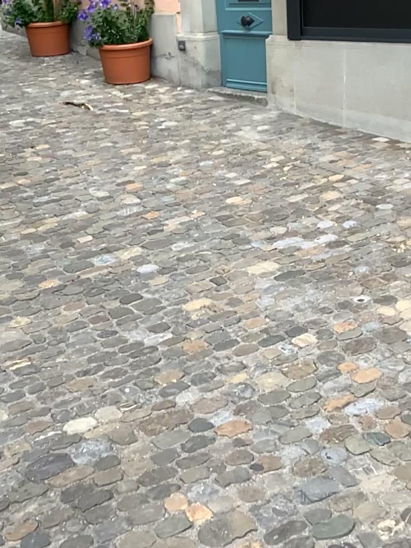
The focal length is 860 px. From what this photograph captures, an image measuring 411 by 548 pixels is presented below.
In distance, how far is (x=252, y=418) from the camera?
2821 mm

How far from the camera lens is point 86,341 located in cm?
340

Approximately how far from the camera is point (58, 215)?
482 cm

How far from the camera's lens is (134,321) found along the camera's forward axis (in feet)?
11.6

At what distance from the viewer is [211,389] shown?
118 inches

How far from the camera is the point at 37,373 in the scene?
318 centimetres

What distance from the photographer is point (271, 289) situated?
3.75 meters

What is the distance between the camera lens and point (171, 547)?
2259 mm

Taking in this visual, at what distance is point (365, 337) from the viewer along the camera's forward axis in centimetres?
328
